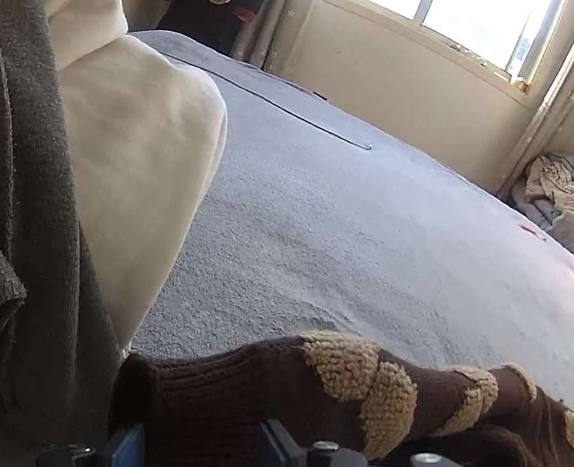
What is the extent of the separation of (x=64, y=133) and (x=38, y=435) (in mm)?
129

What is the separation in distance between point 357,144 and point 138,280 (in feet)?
3.338

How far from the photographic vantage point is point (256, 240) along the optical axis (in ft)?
1.523

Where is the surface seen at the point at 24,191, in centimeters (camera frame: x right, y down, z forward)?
(-9.1, -1.8, 14.7)

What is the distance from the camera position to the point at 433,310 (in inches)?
19.61

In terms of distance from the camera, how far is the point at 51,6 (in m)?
0.184

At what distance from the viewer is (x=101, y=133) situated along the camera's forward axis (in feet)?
0.632

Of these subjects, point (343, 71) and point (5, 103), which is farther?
point (343, 71)

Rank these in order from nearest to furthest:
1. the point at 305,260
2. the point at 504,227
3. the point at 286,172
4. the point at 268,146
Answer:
the point at 305,260
the point at 286,172
the point at 268,146
the point at 504,227

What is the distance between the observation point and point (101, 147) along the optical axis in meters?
0.190

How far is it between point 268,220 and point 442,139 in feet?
7.163

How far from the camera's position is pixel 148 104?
0.706 ft

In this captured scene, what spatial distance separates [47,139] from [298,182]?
1.746ft

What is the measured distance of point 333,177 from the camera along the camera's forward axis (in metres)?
0.787

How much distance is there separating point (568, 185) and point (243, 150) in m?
1.837

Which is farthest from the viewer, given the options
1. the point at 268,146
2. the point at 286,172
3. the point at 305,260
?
the point at 268,146

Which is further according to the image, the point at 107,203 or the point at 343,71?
the point at 343,71

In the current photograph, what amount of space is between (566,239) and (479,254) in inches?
45.84

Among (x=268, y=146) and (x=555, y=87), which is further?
(x=555, y=87)

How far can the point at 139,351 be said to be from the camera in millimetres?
265

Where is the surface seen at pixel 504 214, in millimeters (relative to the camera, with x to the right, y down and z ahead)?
(672, -80, 1340)

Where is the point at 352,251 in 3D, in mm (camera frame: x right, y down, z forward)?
(75, 19, 537)

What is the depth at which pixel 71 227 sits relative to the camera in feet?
0.522
